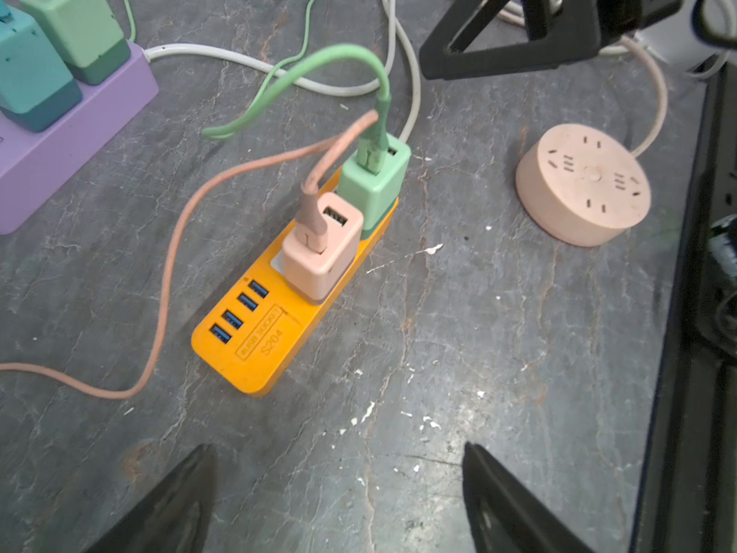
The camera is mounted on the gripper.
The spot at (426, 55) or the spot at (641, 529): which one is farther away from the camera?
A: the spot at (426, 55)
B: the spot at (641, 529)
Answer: B
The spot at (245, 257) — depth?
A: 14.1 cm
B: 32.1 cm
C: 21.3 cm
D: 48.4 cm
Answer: C
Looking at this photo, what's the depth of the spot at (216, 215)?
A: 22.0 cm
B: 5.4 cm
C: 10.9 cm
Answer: A
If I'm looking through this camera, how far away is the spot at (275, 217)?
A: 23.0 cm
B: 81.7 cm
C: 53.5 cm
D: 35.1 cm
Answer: A
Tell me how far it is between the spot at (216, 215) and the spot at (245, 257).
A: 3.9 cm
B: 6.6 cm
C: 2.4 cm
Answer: A
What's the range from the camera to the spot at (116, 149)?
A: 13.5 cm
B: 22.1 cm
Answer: B
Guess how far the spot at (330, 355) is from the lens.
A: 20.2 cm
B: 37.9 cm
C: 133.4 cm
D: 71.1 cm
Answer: A
